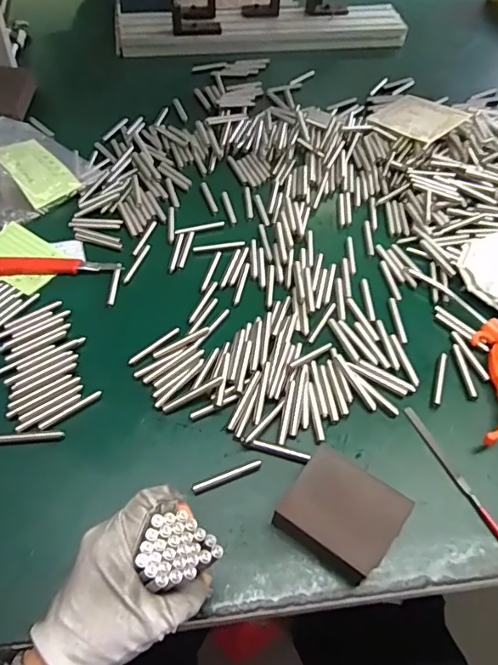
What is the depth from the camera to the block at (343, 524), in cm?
38.1
